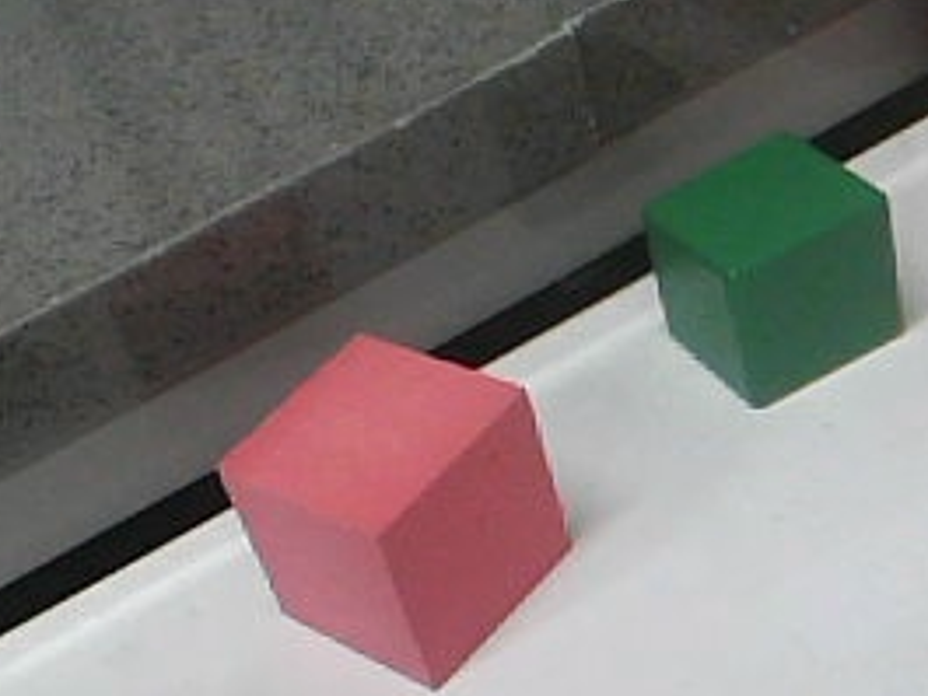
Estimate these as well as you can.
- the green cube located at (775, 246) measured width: 6.9 centimeters
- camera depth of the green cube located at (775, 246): 45.6 centimeters
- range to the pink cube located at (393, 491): 41.7 centimeters
